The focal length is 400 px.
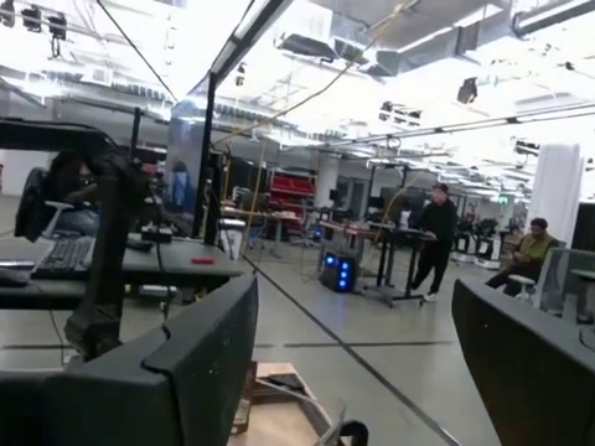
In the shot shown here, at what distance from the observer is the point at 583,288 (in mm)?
3016

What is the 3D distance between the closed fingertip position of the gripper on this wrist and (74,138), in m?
0.614

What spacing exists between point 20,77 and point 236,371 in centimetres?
600.7

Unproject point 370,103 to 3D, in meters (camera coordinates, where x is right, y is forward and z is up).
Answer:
(1.023, 5.595, 1.673)

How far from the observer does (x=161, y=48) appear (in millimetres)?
4812

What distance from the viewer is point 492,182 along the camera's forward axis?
547.5cm

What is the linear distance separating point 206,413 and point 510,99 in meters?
5.856

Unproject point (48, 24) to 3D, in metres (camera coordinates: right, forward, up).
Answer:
(-2.828, 4.751, 2.273)

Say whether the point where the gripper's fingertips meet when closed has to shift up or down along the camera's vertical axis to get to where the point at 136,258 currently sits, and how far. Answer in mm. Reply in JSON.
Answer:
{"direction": "down", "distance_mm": 90}

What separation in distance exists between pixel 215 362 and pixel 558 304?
12.171 ft

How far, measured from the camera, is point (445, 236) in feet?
15.144

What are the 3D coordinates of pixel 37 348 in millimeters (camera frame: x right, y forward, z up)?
(-1687, 2707, -820)

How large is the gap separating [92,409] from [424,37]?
15.090 feet

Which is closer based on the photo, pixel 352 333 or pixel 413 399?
pixel 413 399

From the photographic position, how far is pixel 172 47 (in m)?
4.800

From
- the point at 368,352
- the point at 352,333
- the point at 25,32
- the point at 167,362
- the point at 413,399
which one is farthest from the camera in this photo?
the point at 25,32

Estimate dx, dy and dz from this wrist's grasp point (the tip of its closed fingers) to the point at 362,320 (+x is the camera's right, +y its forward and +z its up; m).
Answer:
(0.688, 4.183, -1.025)

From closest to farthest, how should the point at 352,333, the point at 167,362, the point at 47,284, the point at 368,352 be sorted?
the point at 167,362
the point at 47,284
the point at 368,352
the point at 352,333

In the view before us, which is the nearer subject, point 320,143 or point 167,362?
point 167,362

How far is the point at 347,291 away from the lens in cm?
537.9

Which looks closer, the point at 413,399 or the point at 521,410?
the point at 521,410

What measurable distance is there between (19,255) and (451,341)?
3.805 meters

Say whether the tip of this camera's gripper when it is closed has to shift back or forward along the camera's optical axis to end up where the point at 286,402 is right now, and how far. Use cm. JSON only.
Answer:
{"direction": "forward", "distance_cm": 70.9}

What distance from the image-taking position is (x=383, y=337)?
3856 mm

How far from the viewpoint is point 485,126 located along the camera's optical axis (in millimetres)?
5194

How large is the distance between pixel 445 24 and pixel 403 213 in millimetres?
2175

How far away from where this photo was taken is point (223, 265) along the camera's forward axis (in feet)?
4.514
